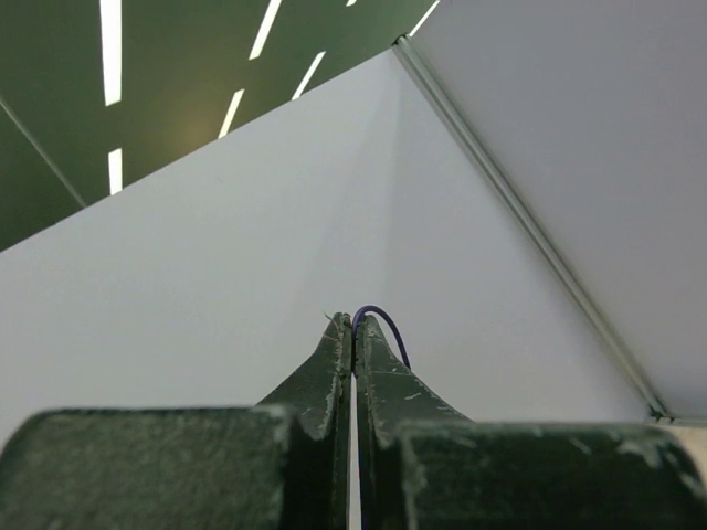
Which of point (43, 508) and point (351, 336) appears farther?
point (351, 336)

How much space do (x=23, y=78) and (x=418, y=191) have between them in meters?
2.07

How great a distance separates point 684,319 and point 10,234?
3250mm

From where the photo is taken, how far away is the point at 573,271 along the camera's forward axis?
98.5 cm

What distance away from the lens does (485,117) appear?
93.4cm

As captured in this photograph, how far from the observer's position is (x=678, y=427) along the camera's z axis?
0.93m

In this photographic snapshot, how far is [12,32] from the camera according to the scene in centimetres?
188.0

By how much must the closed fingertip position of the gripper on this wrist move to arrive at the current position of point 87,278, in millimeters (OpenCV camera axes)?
(-357, -1, 488)

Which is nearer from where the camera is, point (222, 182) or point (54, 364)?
point (54, 364)

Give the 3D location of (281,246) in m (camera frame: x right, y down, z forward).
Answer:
(-0.116, -0.029, 0.764)

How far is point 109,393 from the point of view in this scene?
0.62 m

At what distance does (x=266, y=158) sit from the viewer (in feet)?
2.60

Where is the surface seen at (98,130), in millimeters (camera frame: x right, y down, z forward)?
(-1386, -729, 2582)

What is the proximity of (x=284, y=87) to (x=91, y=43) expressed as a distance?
140.2 centimetres

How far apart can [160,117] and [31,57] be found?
81.6cm

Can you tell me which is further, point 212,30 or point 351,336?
point 212,30

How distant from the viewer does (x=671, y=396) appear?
0.98m

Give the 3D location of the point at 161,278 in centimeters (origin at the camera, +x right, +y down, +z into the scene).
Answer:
(-27.3, 2.0, 67.8)

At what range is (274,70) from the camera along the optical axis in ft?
10.17

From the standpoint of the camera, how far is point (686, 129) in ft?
2.29

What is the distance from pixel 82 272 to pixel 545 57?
0.78 m

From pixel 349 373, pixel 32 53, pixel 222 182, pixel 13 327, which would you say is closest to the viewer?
pixel 349 373

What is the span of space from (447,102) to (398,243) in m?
0.33

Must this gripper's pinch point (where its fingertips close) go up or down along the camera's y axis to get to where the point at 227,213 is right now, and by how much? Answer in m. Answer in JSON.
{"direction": "up", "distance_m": 0.099}

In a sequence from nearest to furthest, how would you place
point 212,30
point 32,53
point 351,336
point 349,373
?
point 349,373, point 351,336, point 32,53, point 212,30

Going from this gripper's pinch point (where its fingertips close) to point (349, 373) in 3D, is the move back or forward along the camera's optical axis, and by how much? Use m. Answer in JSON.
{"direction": "back", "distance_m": 0.050}

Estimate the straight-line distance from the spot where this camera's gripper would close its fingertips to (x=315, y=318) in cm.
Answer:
61.7
